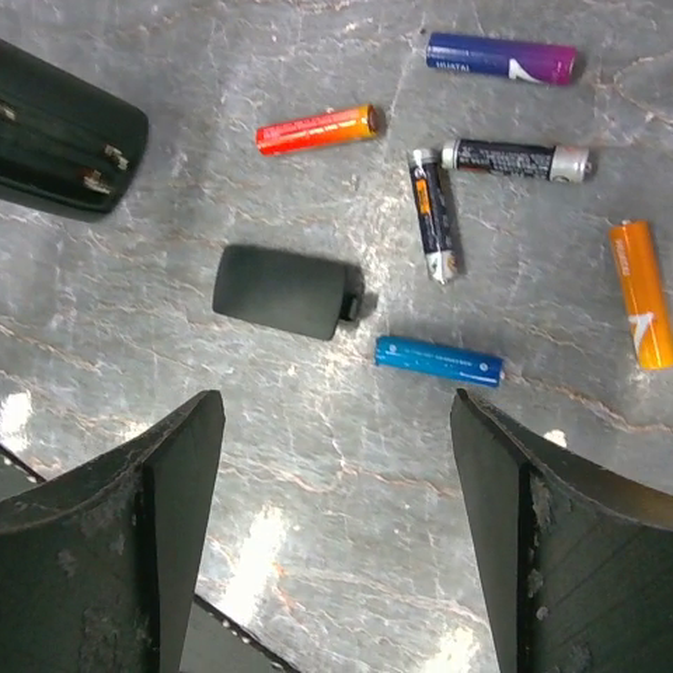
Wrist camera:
Current distance from fingertips to the orange battery at (630, 239)? (in m) Digits only. 0.096
Sighting down the gripper, is the blue-purple battery at (530, 62) within 0.04 m of that line? (Y/N) N
How far to go forward till I'm level with the blue-purple battery at (530, 62)? (in m) Digits only. 0.078
